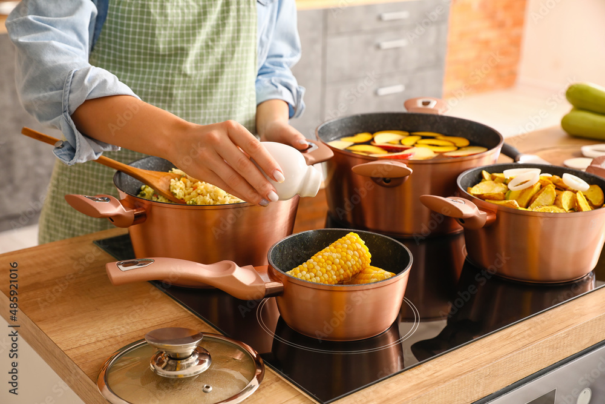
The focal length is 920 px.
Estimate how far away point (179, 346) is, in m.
0.927
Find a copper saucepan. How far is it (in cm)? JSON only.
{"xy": [294, 292], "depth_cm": 98.8}
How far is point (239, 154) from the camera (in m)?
1.022
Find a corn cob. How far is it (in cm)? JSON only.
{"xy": [336, 261], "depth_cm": 101.0}
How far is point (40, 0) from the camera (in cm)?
121.9
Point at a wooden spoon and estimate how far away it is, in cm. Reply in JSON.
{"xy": [132, 171], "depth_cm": 115.5}
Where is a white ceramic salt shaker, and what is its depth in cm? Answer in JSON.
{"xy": [293, 172], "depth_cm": 104.8}
